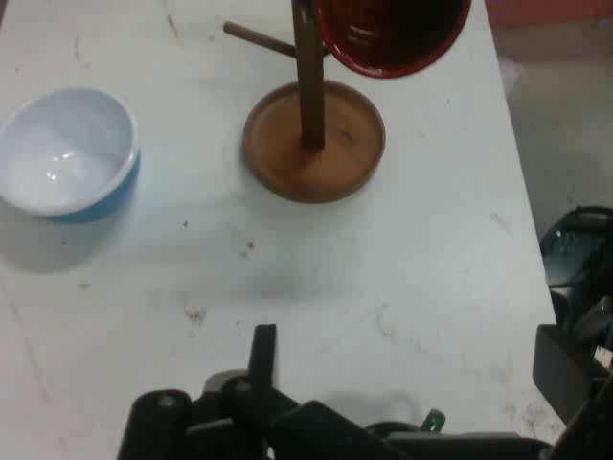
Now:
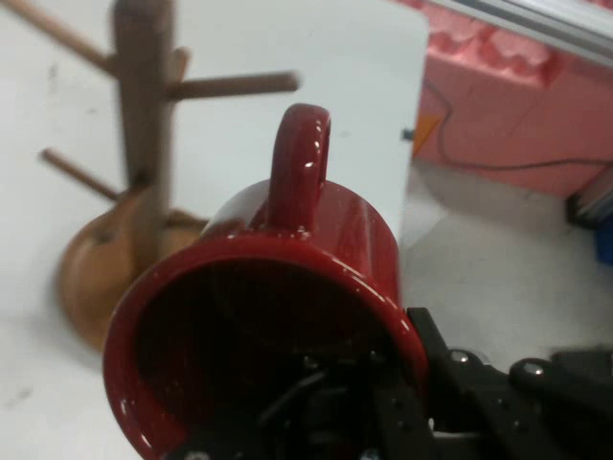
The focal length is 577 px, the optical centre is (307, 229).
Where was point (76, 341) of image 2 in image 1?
[273, 200]
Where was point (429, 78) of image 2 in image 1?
out of view
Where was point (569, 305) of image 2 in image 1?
out of view
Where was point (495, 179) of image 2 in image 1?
[557, 21]
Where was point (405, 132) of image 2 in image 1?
out of view
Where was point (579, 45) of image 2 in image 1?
out of view
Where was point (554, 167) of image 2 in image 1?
out of view
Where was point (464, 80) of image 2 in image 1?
out of view
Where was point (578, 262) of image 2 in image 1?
out of view
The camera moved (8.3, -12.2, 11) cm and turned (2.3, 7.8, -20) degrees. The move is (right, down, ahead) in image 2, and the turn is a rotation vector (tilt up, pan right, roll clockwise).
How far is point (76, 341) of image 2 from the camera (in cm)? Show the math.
Match in image 1: (273, 200)
Lens distortion: small
Without the rotation = (273, 200) rotated by (-2.3, -7.8, 20) degrees = (203, 199)
Disparity in y = 199 − 341 = -142 px
Pixels from centre = 199 − 229 = -30 px
Depth = (focal length × move down − pixels from centre × move ahead) / disparity = (577 × (-12.2) − (-30) × 11) / (-142) = (-7039.4 − (-330)) / (-142) = -6709.4 / (-142) = 47.2 cm
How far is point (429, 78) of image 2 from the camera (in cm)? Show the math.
Match in image 1: out of view, so can't triangulate
Estimated depth ≈ 113.1 cm
